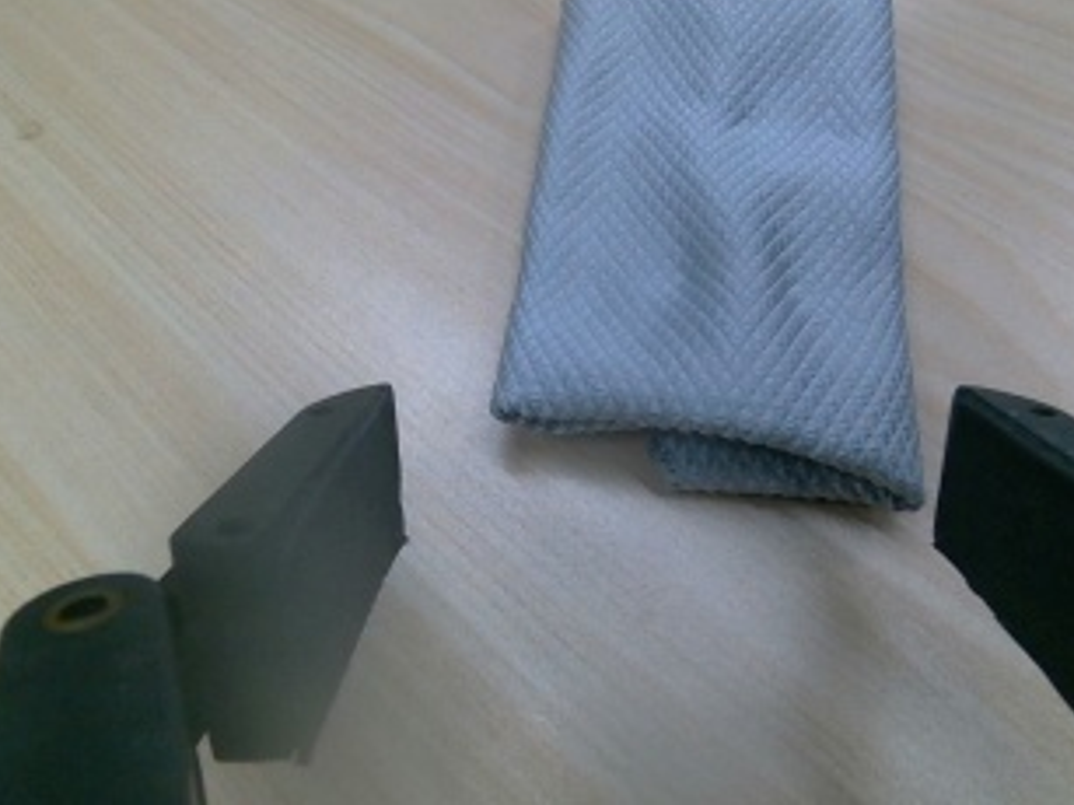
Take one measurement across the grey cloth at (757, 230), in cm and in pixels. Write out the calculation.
True size ≈ 7.1 cm
Edge pixels: (534, 212), (896, 242)
Size in pixels = √((896 − 534)² + (242 − 212)²) = 363 px
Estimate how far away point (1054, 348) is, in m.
0.15
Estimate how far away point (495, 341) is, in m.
0.14
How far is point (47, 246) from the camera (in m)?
0.15
